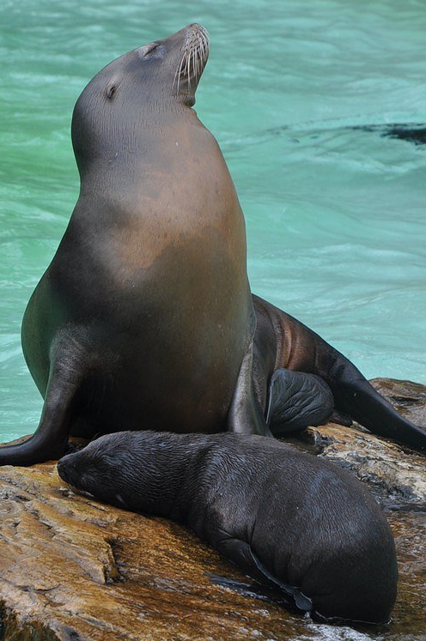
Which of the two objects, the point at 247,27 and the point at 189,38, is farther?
the point at 247,27

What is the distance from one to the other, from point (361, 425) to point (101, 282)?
8.84 ft

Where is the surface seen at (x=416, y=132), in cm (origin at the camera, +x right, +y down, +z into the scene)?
(204, -188, 2316)

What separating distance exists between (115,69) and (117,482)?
1.88 m

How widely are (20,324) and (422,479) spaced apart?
26.5ft

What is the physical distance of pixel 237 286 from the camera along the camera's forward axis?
788 centimetres

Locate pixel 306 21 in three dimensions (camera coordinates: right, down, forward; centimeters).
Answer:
(120, -385, 2973)

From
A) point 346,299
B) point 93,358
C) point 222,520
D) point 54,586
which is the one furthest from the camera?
point 346,299

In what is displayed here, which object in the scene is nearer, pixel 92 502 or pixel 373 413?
pixel 92 502

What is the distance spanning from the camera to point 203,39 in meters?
8.16

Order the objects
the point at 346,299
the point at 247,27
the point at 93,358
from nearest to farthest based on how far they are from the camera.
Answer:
1. the point at 93,358
2. the point at 346,299
3. the point at 247,27

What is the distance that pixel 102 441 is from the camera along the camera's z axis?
7042mm

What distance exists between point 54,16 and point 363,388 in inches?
795

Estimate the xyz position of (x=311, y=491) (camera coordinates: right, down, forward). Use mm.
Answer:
(251, 436, 5876)

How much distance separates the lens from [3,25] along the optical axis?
28434 mm

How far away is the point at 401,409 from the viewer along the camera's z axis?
1030cm

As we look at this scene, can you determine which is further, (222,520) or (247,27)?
(247,27)

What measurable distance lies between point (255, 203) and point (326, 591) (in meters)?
14.8

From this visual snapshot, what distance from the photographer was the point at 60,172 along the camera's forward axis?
21.4 metres

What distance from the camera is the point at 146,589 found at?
5.42 m

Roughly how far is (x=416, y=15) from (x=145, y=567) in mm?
25435

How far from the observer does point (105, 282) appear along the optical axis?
7.35 metres

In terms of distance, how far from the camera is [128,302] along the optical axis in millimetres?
7349
